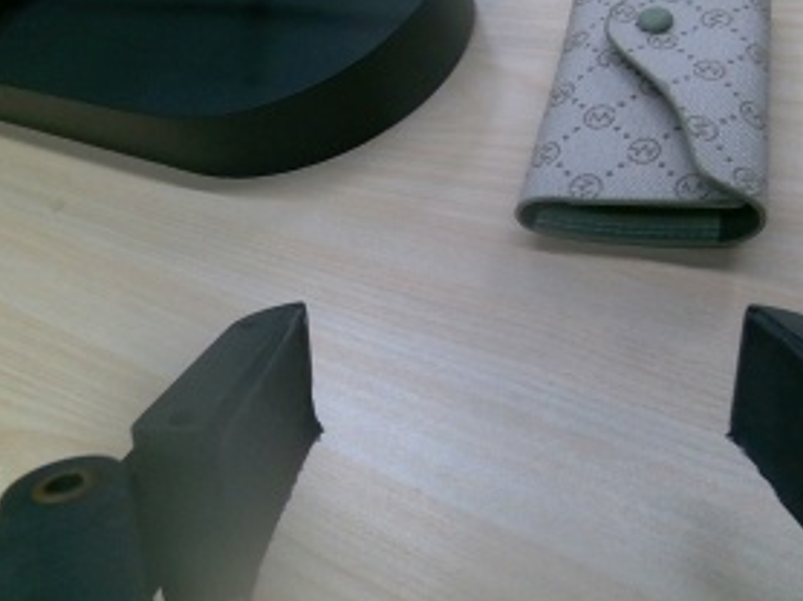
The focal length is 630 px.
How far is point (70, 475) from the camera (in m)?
0.064
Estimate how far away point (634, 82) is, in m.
0.179
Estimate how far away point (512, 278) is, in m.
0.179
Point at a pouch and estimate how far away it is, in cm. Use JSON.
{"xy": [665, 105], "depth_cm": 17.1}
